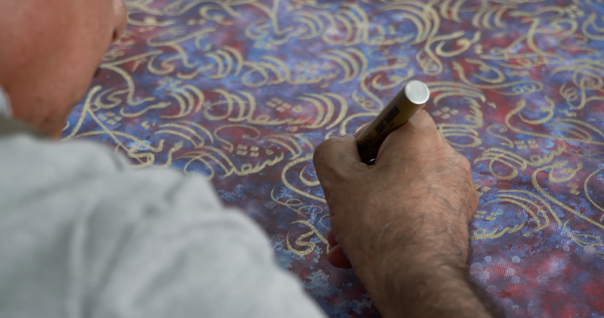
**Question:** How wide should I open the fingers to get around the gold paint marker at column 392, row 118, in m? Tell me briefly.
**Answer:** I'd say 0.016 m.

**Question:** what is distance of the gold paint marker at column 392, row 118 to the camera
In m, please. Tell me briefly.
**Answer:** Estimated at 0.456 m.

